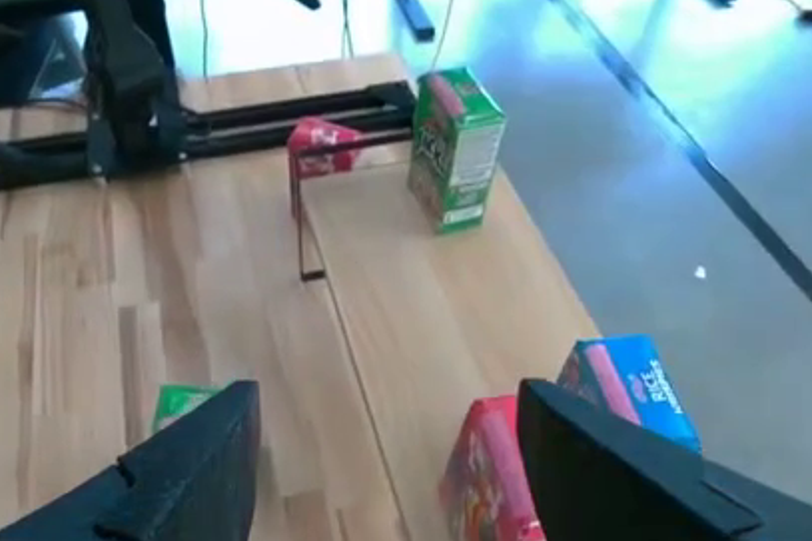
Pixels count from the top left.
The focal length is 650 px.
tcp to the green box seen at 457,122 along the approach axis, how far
405 mm
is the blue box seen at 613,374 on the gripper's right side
Yes
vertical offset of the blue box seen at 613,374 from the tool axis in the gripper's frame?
106 mm down
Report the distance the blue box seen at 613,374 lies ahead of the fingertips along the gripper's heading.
214 mm
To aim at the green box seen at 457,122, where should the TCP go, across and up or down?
82 mm to the right, 7 mm up
